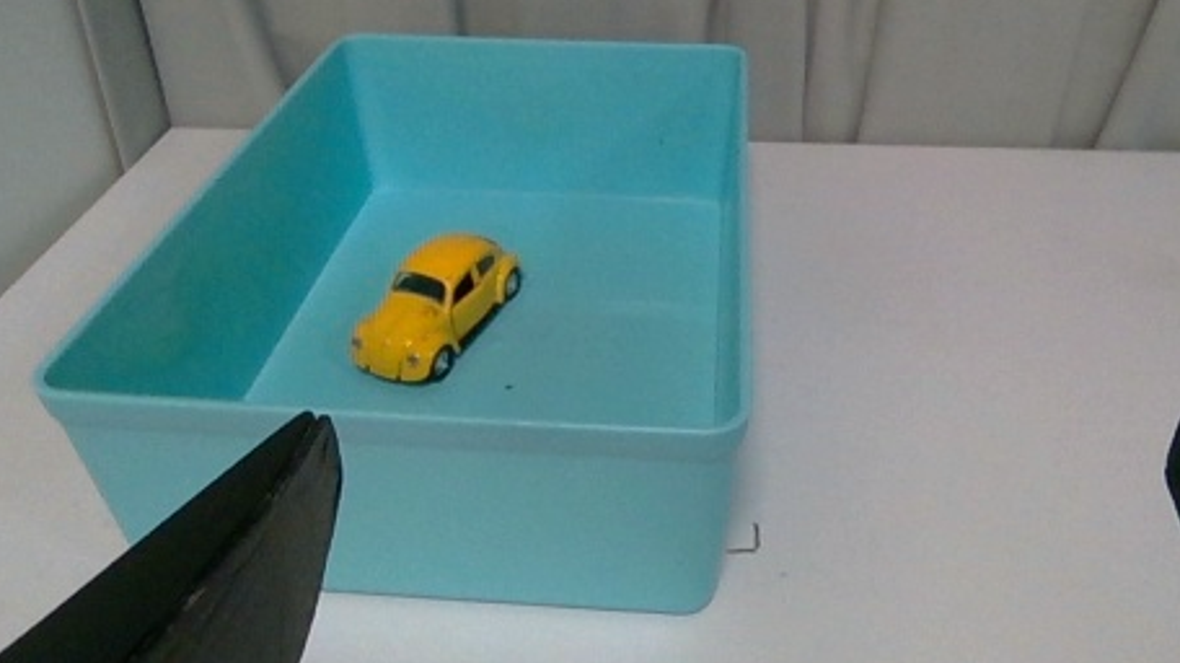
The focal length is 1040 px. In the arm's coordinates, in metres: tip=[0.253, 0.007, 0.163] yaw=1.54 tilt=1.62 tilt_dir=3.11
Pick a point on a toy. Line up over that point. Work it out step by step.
Toy: at (436, 306)
Going straight down, the gripper lands: below the picture
Error right in the picture ≈ -0.100 m
Error up in the picture ≈ 0.320 m
Picture right, in the arm's axes = (cos(yaw), sin(yaw)) = (cos(1.54), sin(1.54)) = (0.031, 1.000)
Picture up, in the arm's axes = (-sin(yaw), cos(yaw)) = (-1.000, 0.031)
Move = error right × picture right + error up × picture up = -0.100 × (0.031, 1.000) + 0.320 × (-1.000, 0.031) = (-0.323, -0.090) m
Target = tip + move = (0.253, 0.007) + (-0.323, -0.090) = (-0.070, -0.083) m
Length of the move = √((-0.323)² + (-0.090)²) = 0.335 m
Lined up to begin with (within 0.02 m)? 0.335 ≥ 0.02, so no
